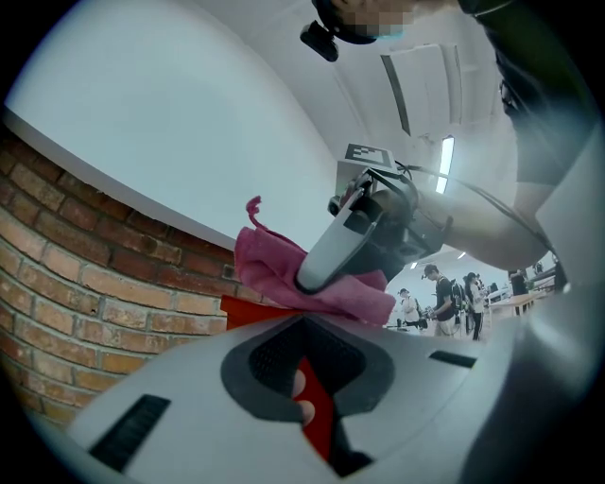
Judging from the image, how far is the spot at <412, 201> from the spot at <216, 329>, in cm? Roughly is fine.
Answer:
52 cm.
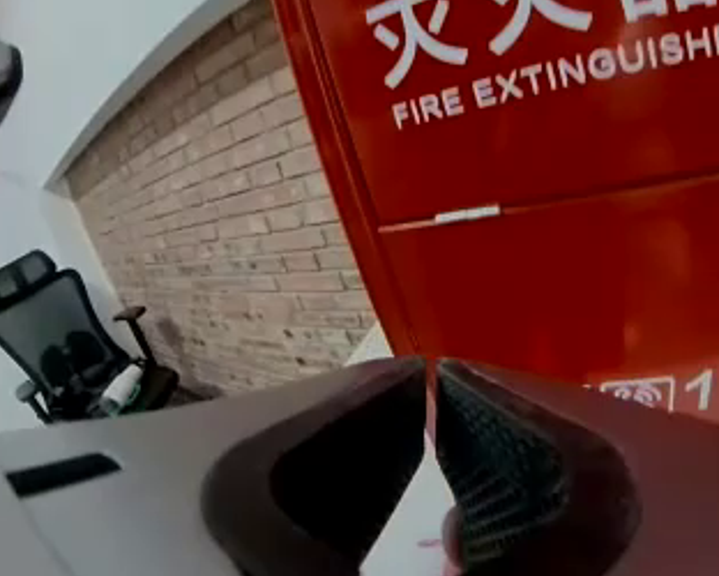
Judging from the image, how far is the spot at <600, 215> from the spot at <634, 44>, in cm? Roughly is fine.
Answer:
8 cm.
